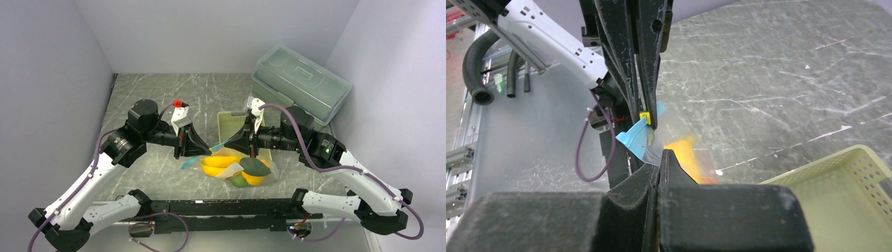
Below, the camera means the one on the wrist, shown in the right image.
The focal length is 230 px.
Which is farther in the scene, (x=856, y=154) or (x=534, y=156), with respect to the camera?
(x=534, y=156)

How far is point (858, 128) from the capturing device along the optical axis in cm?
48.1

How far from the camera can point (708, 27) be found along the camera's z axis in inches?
27.72

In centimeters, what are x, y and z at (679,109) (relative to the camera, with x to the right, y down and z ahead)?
(2.6, -4.2, 59.3)

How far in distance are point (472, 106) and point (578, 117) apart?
411 mm

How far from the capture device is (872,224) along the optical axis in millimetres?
402

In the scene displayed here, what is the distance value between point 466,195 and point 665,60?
64.4 centimetres

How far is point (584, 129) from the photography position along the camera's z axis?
0.618 meters

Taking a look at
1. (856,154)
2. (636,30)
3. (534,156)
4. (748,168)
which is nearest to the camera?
(636,30)

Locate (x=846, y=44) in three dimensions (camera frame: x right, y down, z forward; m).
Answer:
(0.459, -0.211, 0.580)

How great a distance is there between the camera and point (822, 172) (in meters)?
0.452

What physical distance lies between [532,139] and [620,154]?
275mm

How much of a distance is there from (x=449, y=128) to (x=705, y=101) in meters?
0.810

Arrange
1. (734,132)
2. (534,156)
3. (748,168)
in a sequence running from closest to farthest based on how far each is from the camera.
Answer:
(748,168)
(734,132)
(534,156)

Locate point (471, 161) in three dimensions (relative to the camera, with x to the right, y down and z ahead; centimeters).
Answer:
(-55.8, 10.1, 65.3)

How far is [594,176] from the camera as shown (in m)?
0.554

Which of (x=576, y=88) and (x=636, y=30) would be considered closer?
(x=636, y=30)

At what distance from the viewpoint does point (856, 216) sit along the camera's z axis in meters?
0.412

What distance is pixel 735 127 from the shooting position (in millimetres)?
540

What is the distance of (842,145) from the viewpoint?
18.63 inches

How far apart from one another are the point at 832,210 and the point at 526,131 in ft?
2.516

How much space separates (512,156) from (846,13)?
1.003 meters
